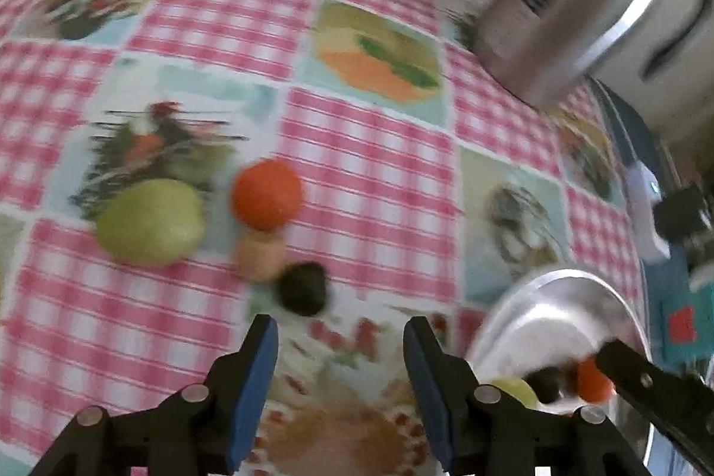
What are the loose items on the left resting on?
a patterned tablecloth
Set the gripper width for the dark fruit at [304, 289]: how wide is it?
About 2.6cm across.
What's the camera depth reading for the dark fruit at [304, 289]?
Roughly 16.4cm.
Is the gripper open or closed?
open
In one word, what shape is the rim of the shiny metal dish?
round
